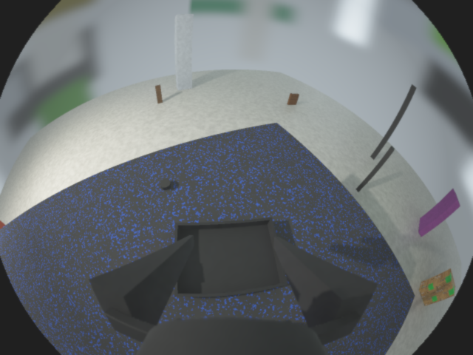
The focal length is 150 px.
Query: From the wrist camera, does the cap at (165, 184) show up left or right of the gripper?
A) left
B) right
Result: A) left
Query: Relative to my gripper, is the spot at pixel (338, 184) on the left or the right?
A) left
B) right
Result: B) right
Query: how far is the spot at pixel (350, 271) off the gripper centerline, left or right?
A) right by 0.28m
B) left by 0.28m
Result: A) right by 0.28m
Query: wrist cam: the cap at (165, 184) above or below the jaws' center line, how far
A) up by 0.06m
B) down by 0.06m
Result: A) up by 0.06m
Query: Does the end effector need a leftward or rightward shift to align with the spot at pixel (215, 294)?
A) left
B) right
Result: A) left
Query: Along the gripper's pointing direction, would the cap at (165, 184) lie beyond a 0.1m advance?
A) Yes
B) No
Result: A) Yes
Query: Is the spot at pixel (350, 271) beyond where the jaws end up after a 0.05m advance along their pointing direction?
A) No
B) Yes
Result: B) Yes
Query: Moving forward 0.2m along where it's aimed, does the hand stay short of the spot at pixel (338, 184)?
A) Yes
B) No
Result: A) Yes
